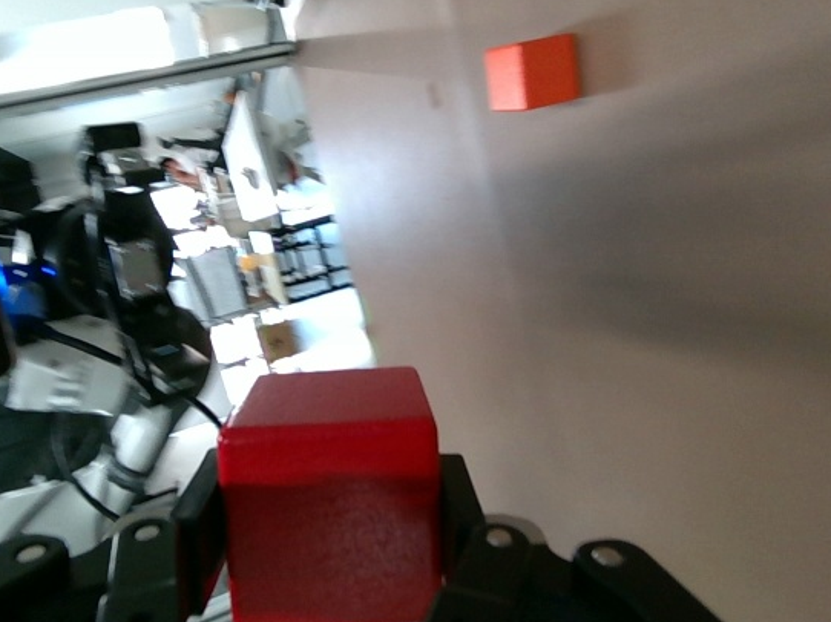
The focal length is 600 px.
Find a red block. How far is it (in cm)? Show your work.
Pixel: (327, 460)
Edges: (225, 505), (437, 494)
Apparent size = √((437 - 225)² + (505 - 494)²) = 212 px
Real size ≈ 4.9 cm
Depth = focal length · real size / apparent size = 600 · 4.9 / 212 = 13.9 cm
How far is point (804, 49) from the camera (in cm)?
28.4
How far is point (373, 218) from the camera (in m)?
1.058
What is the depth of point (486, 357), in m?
0.747
